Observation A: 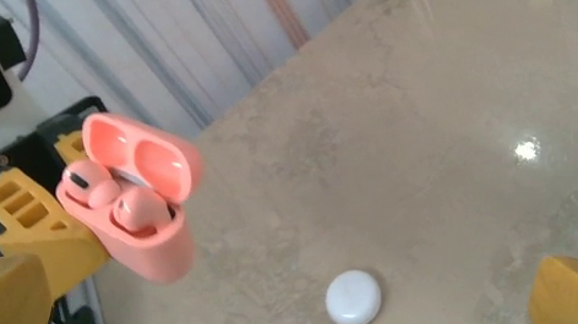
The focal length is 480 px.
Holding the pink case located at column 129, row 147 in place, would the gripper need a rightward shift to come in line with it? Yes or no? no
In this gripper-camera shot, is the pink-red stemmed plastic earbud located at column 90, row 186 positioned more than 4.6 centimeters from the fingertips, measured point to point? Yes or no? yes
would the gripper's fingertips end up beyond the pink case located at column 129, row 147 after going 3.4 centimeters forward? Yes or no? no
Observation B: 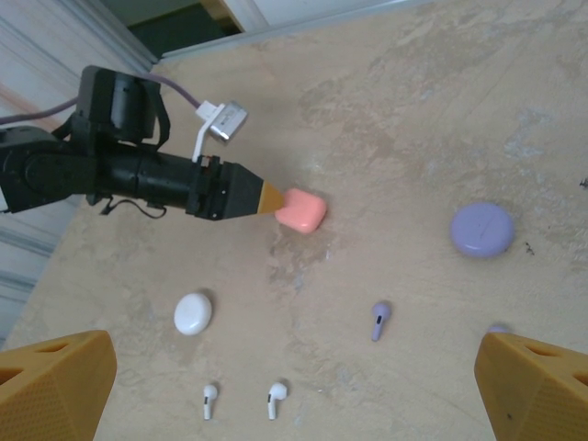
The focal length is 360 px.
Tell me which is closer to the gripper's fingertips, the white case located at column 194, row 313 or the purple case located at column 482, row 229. the purple case
